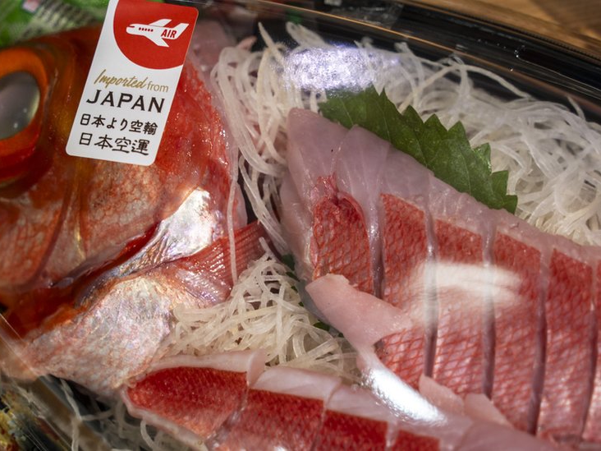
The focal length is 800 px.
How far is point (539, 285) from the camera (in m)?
0.215
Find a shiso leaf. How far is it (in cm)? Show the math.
Position in the image: (424, 143)
Opposite edges: (329, 92), (515, 195)
Span in the image = √((515 − 329)² + (195 − 92)²) = 213 px
True span ≈ 6.5 cm
Distance = focal length × true span ÷ span in the image = 800 × 6.5 ÷ 213 = 24.4 cm
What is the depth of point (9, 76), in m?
0.253
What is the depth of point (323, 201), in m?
0.237
